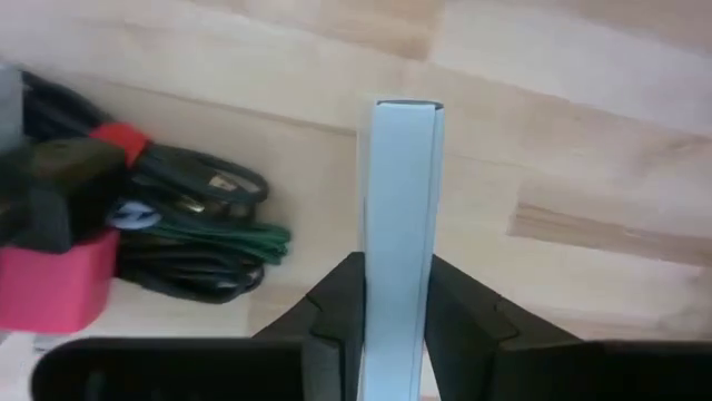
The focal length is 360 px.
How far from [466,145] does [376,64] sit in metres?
0.07

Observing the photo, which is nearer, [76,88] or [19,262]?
[19,262]

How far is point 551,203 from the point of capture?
232mm

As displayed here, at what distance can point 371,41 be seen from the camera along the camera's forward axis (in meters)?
0.19

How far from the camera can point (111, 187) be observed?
0.15m

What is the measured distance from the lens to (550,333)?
60mm

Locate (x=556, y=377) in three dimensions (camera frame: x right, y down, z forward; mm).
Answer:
(24, 21, 43)

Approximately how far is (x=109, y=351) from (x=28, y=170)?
0.406 feet

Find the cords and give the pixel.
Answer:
[190, 223]

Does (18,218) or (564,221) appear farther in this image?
(564,221)

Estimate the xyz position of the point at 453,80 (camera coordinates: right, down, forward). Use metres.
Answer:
(0.053, -0.068, 0.202)

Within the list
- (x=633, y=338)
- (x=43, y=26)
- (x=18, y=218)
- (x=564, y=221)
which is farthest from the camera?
(x=633, y=338)

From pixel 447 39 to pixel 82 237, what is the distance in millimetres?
194

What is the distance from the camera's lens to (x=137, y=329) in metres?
0.21

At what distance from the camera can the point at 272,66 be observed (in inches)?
7.29

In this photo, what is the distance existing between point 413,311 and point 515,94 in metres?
0.17

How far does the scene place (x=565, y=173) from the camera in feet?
0.75

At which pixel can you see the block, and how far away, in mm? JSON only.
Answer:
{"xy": [56, 292], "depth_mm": 141}

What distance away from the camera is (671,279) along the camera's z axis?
0.26 m
